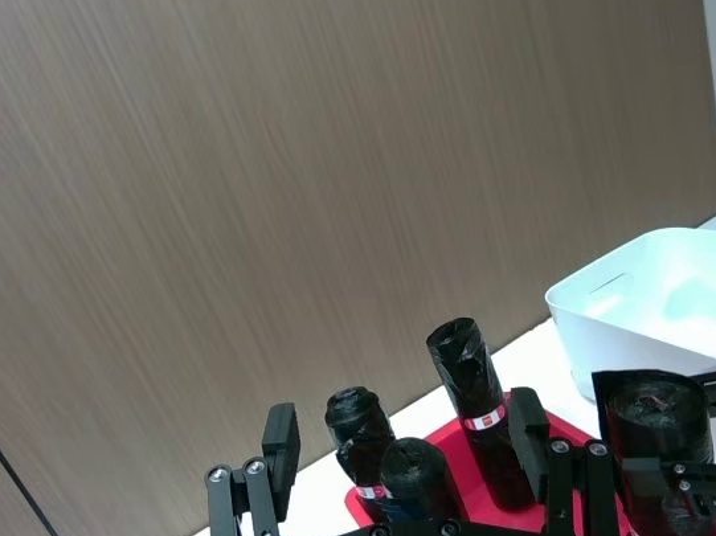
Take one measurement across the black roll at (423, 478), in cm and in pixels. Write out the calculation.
Actual size ≈ 4.0 cm
Endpoints: (381, 480), (451, 478)
Size in pixels = √((451 - 381)² + (480 - 478)²) = 70 px
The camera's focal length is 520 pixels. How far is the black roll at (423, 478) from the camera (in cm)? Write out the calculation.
Distance from the camera = focal length × actual size / size in pixels = 520 × 4.0 / 70 = 29.7 cm
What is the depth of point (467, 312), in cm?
64.4
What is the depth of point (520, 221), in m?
0.661
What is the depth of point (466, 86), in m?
0.601
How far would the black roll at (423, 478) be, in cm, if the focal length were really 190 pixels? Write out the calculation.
Distance from the camera = focal length × actual size / size in pixels = 190 × 4.0 / 70 = 10.9 cm
